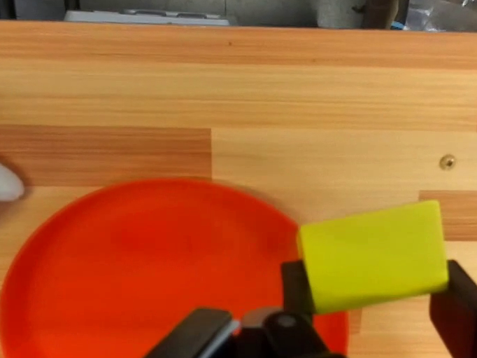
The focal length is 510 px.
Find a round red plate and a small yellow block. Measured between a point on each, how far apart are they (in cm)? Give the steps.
Round red plate: pixel (164, 246), depth ≈ 26.1 cm
Small yellow block: pixel (375, 259), depth ≈ 14.8 cm
Offset across the image ≈ 8.9 cm
Depth offset = 26.1 − 14.8 = 11.3 cm
Straight-line distance = √(offset across the image² + depth offset²) = √(8.9² + 11.3²) = 14.4 cm
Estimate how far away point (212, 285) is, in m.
0.27
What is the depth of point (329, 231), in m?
0.15
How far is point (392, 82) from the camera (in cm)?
23.8
